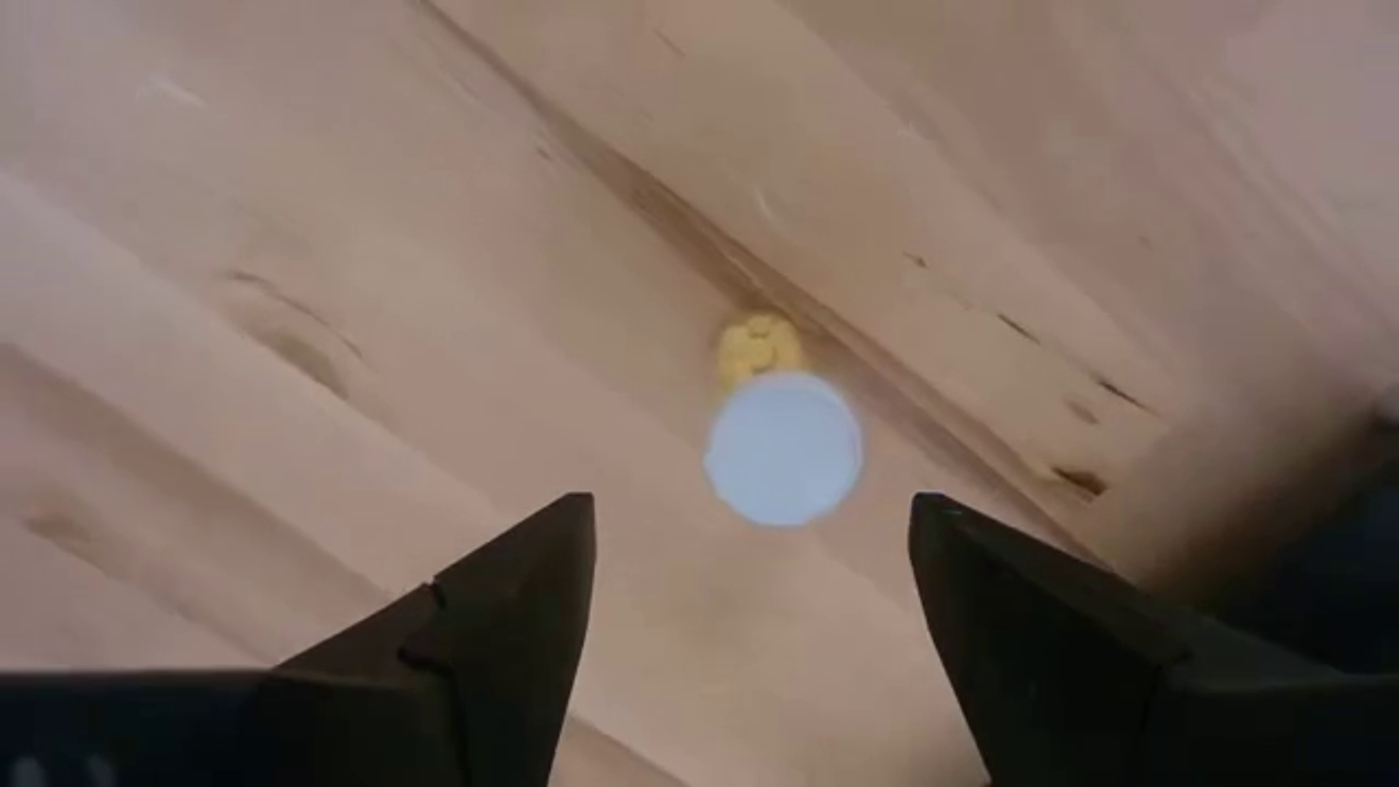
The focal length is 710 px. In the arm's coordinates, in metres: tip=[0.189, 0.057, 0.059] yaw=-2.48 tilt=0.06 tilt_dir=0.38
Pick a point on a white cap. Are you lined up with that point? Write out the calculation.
White cap: pixel (783, 457)
Going straight down, the gripper lands at: (757, 488)
Gap right in the image ≈ 0.004 m
Gap up in the image ≈ 0.006 m
Image right, in the arm's axes = (cos(yaw), sin(yaw)) = (cos(-2.48), sin(-2.48)) = (-0.789, -0.614)
Image up, in the arm's axes = (-sin(yaw), cos(yaw)) = (0.614, -0.789)
Move = gap right × image right + gap up × image up = 0.004 × (-0.789, -0.614) + 0.006 × (0.614, -0.789) = (0.001, -0.007) m
New position = tip + move = (0.189, 0.057) + (0.001, -0.007) = (0.190, 0.050) m
Distance to move = √(0.001² + (-0.007)²) = 0.007 m
Lined up (within 0.02 m)? 0.007 < 0.02, so yes
